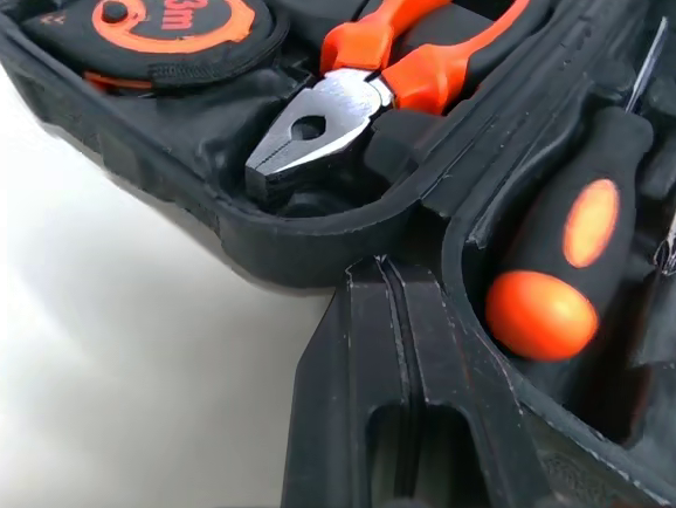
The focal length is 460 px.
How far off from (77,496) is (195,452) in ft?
0.08

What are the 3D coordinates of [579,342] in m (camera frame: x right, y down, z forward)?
(0.047, 0.017, 0.088)

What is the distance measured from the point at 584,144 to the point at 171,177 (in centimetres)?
10.7

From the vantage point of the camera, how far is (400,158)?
105 millimetres

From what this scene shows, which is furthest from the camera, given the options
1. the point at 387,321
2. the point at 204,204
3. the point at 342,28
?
the point at 342,28

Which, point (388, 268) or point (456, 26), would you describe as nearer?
point (388, 268)

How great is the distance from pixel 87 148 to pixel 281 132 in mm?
63

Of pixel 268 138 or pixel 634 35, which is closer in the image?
pixel 268 138

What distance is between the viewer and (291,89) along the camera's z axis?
0.12m

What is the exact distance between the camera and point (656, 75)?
0.16m

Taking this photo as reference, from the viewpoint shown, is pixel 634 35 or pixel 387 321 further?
pixel 634 35

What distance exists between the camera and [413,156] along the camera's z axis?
0.10 meters

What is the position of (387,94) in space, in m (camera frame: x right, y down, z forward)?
(0.013, -0.041, 0.119)

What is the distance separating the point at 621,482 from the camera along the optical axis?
2.76 inches

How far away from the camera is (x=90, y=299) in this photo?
0.377 feet

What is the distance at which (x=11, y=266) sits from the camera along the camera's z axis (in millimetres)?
118

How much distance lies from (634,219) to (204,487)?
11.6 cm

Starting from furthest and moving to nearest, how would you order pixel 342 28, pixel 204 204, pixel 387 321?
pixel 342 28, pixel 204 204, pixel 387 321

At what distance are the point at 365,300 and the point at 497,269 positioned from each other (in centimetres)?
3.7

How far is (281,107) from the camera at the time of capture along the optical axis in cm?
12.2

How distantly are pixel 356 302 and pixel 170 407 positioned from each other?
0.191ft

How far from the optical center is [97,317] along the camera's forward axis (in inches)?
4.45

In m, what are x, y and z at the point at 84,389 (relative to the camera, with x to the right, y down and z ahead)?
(-0.058, 0.031, 0.105)
